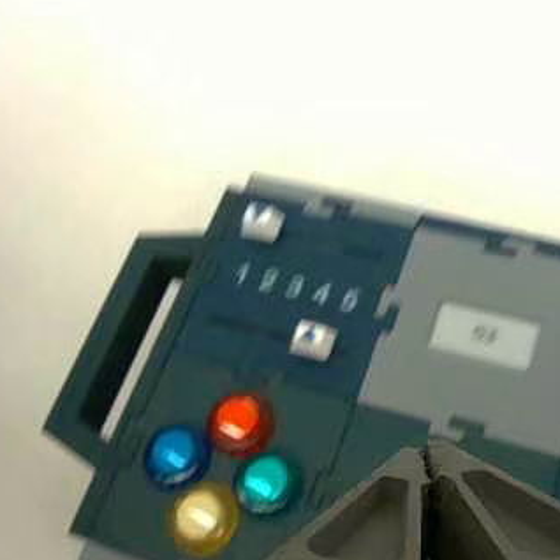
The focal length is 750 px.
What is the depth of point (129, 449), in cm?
35.8
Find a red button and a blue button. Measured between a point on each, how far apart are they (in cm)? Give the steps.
Red button: pixel (243, 411), depth ≈ 35.3 cm
Blue button: pixel (175, 446), depth ≈ 34.9 cm
Difference in the image plane ≈ 3.5 cm
Depth difference = 35.3 − 34.9 = 0.4 cm
Straight-line distance = √(difference in the image plane² + depth difference²) = √(3.5² + 0.4²) = 3.5 cm
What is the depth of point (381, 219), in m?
0.396
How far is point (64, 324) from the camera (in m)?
0.490
